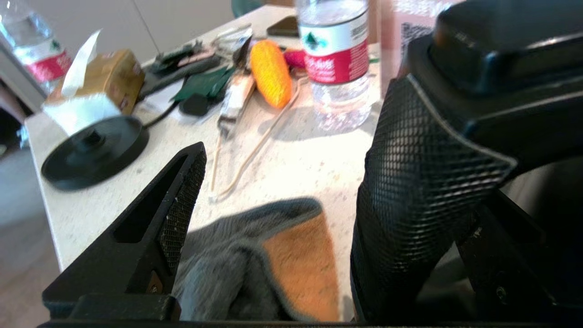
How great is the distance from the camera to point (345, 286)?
0.667 ft

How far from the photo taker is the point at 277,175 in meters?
0.30

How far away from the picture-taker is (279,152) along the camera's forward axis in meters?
0.33

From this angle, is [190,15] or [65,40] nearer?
[65,40]

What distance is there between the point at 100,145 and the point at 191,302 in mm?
316

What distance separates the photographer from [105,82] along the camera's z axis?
16.88 inches

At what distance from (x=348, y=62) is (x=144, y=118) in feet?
1.10

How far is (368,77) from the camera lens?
11.87 inches

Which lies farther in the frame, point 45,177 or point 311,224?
point 45,177

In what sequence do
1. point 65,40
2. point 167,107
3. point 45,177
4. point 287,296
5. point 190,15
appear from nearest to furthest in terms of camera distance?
point 287,296 < point 45,177 < point 167,107 < point 65,40 < point 190,15

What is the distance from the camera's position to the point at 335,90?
0.966 ft

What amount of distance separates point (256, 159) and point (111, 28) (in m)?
1.54

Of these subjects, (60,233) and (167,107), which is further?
(167,107)

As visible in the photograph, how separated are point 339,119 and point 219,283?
214 mm

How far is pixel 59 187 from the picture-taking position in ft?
1.17

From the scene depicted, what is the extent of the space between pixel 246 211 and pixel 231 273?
9.1 centimetres

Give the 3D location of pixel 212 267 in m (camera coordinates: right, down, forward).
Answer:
(-0.047, 0.058, 0.172)

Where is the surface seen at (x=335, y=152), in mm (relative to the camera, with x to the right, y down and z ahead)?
(45, -17, 308)

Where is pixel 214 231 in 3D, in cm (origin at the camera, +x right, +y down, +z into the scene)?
(-6.7, 5.4, 25.6)

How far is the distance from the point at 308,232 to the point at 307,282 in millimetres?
34

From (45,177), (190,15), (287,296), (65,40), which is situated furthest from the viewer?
(190,15)

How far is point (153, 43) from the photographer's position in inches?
61.81

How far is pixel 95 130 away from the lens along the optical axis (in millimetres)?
389
